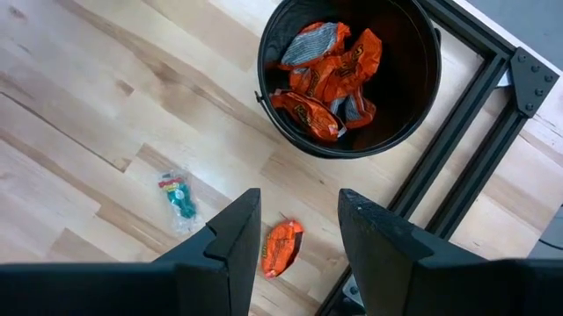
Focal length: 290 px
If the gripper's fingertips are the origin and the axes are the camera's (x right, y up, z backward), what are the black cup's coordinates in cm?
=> (5.8, 9.9, -17.5)
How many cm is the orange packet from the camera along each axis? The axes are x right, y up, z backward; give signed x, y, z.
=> (0.3, -10.4, -32.4)
